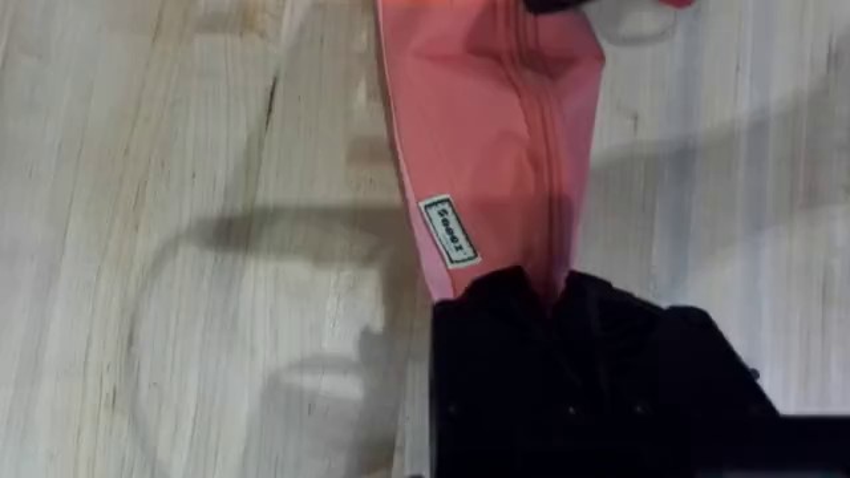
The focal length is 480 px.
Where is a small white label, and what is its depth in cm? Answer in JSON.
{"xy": [461, 256], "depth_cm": 20.8}
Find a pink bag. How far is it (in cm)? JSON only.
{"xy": [494, 67], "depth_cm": 19.8}
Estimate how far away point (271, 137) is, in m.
0.266
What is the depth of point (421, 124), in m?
0.213
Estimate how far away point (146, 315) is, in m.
0.253
